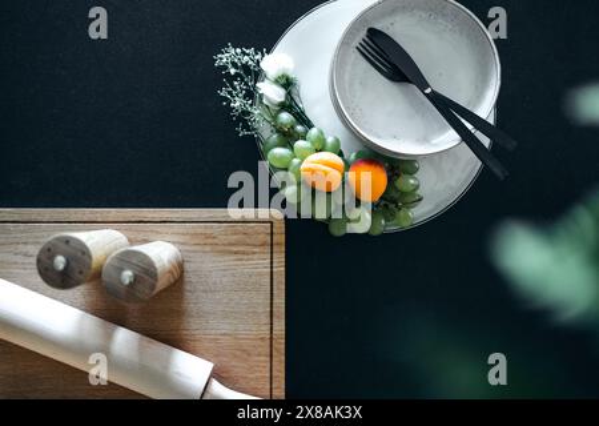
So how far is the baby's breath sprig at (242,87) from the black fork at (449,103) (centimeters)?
26.4 centimeters
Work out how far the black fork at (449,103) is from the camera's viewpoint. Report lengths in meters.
1.083 meters from the camera.
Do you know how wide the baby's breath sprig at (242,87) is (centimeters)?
Something like 4.8 centimeters.
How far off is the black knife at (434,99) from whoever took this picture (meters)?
Maybe 1.082 meters.
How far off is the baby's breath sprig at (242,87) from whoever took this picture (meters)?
Maybe 1.213 meters.
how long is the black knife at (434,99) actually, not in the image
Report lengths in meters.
It's 0.214 meters long.
